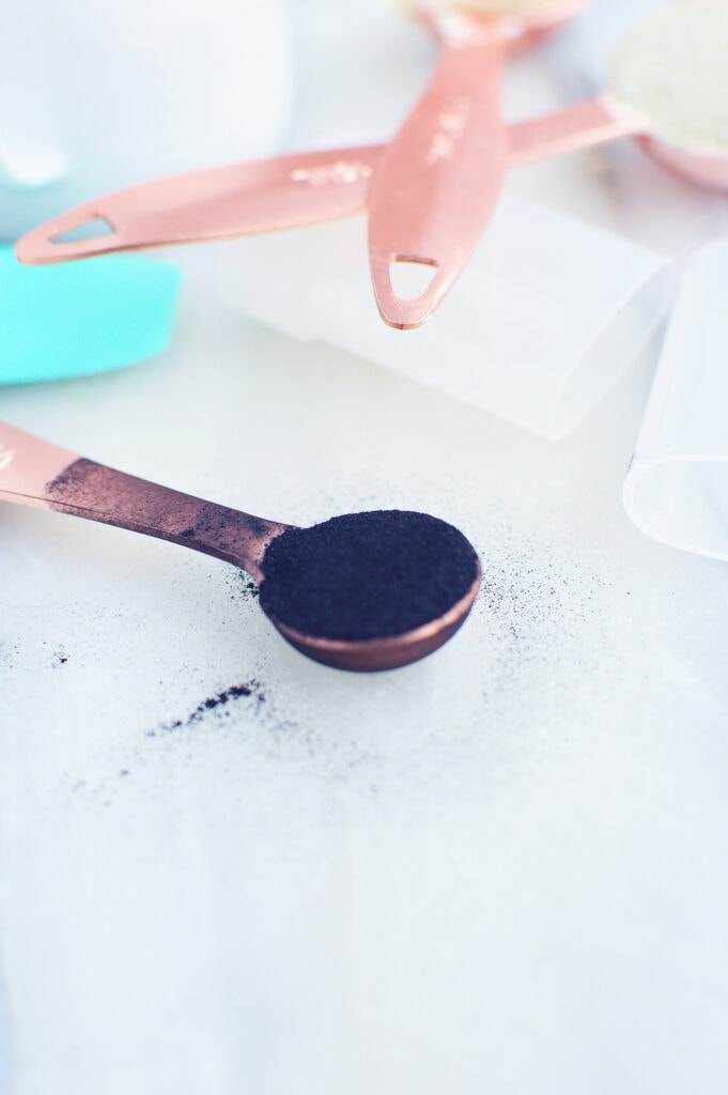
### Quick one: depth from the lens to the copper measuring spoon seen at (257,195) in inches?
approx. 8.0 in

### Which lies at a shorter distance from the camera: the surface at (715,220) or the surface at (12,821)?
the surface at (12,821)

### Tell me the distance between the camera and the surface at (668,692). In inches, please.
approx. 6.8 in

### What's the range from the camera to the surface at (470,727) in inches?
approx. 6.7 in

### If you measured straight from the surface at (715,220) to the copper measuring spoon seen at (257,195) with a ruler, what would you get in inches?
approx. 3.3 in

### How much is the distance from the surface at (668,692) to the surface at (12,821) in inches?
approx. 3.4 in

